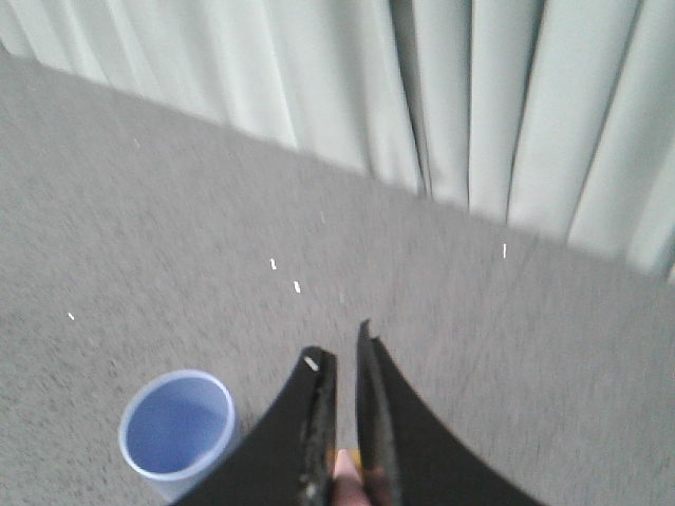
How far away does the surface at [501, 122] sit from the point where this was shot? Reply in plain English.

About 55.8 centimeters from the camera.

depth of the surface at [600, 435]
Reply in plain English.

Roughly 45.6 centimeters from the viewpoint.

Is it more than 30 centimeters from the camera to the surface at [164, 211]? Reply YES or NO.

YES.

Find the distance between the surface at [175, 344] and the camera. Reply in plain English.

Around 53.9 centimeters.

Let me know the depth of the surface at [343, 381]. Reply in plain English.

50.1 centimeters.

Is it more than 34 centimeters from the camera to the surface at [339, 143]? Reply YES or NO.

YES.

